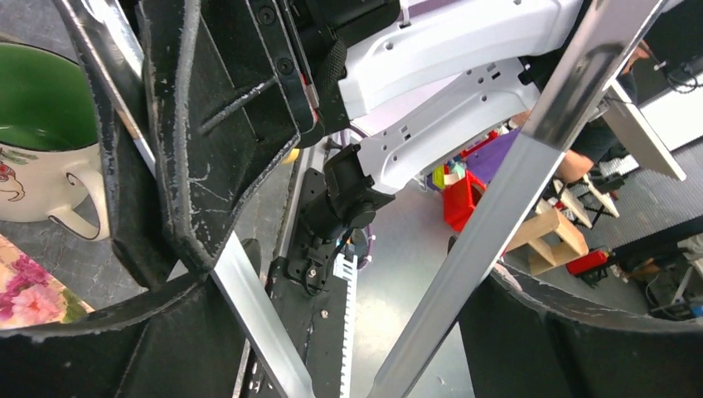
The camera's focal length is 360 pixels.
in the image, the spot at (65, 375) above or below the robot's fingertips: below
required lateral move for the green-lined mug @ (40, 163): left
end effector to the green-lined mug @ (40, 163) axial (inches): 4.0
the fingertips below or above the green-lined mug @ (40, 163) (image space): below
